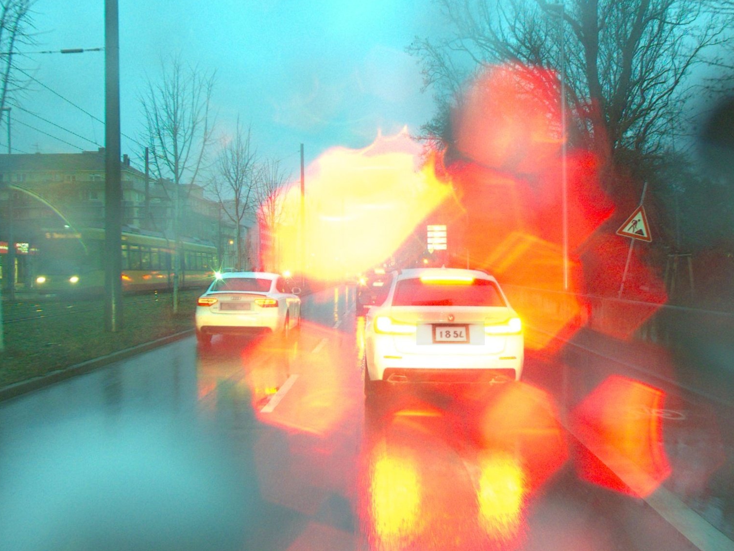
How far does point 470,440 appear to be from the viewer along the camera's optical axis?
315 inches

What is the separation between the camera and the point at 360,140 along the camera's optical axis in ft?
240

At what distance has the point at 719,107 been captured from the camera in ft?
47.1

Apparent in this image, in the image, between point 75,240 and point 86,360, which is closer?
point 86,360

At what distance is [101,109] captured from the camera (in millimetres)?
16735

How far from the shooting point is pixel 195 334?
14719 millimetres

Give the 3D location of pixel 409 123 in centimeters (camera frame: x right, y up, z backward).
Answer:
(393, 1343, -7253)

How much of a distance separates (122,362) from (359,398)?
5.81 metres

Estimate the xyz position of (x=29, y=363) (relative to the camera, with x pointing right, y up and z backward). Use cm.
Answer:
(-488, -120, -1153)

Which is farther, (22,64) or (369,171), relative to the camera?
(369,171)

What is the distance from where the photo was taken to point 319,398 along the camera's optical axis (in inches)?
319

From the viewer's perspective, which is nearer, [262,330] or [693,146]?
[262,330]

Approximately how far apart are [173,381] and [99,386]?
4.29m

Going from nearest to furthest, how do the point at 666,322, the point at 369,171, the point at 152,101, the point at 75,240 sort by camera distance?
the point at 666,322 → the point at 152,101 → the point at 75,240 → the point at 369,171

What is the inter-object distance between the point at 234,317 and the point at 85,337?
342 centimetres

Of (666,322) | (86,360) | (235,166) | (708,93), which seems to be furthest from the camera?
(235,166)

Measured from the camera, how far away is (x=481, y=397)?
8077 mm

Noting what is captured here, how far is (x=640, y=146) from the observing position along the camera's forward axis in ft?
97.5

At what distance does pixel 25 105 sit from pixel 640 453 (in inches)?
553

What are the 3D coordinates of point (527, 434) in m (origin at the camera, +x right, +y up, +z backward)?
(1.64, -1.55, -7.98)

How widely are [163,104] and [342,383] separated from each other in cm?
1568

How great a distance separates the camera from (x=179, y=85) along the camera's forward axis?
855 inches

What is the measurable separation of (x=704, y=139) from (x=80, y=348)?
43.6ft
